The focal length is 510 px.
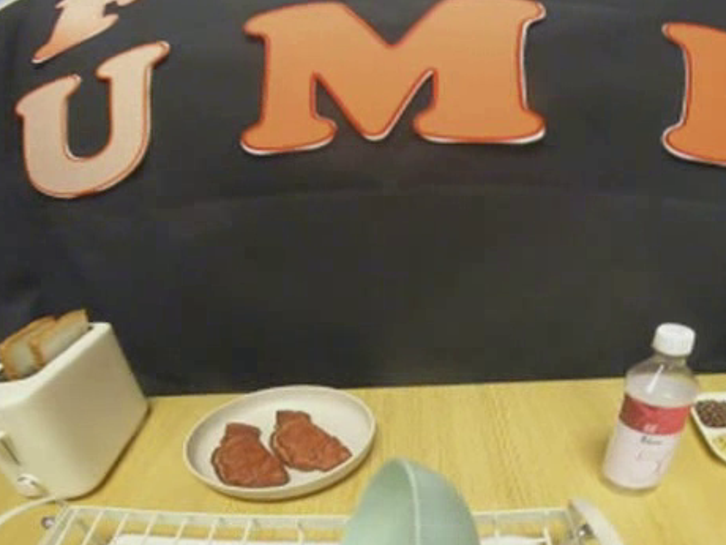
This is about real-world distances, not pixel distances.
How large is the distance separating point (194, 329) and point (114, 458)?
19.9 centimetres

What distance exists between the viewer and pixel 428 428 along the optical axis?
51.7 centimetres

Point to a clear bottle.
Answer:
[649, 409]

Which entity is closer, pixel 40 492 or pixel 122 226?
pixel 40 492

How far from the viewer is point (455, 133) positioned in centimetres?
51.4

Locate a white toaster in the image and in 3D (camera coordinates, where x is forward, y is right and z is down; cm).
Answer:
(56, 417), at (41.0, -32.3, 11.6)

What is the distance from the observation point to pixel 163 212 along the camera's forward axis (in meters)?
0.575

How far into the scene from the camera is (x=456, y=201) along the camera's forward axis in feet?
1.778

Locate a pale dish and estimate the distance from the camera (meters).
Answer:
(223,417), 0.537 meters

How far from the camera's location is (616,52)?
0.459 meters

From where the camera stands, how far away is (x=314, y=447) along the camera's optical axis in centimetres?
47.1

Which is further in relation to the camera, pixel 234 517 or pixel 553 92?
pixel 553 92

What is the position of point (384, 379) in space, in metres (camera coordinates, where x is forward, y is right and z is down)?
(0.618, 0.027, 0.136)

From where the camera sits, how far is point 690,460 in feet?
1.312

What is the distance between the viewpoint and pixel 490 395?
1.880 ft

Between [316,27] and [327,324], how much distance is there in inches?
14.59

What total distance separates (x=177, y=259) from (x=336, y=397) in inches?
10.61

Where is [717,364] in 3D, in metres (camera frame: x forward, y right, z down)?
(0.554, 0.493, 0.094)

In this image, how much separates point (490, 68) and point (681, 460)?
1.521 ft

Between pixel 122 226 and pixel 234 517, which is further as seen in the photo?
pixel 122 226
